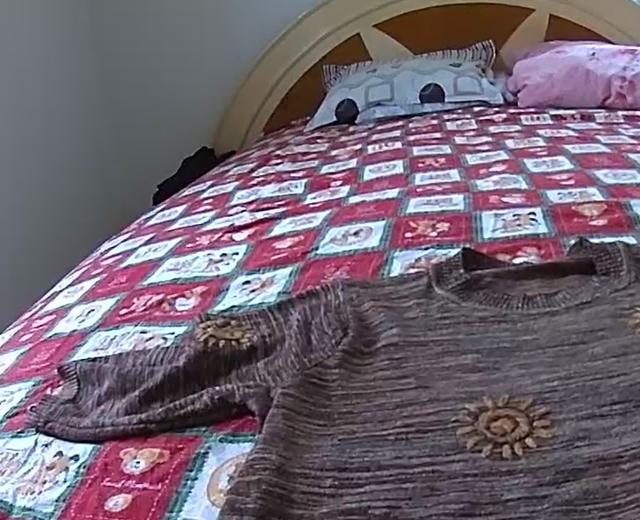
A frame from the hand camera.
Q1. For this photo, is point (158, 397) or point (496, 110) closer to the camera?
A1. point (158, 397)

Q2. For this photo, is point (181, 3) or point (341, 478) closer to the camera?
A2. point (341, 478)

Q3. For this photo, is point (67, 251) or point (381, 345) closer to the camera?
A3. point (381, 345)

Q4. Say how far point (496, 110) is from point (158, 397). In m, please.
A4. 1.3m

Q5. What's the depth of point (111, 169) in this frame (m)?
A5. 2.1m

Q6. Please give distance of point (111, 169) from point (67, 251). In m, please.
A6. 0.5m

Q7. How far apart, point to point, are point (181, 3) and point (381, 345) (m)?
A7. 2.1m

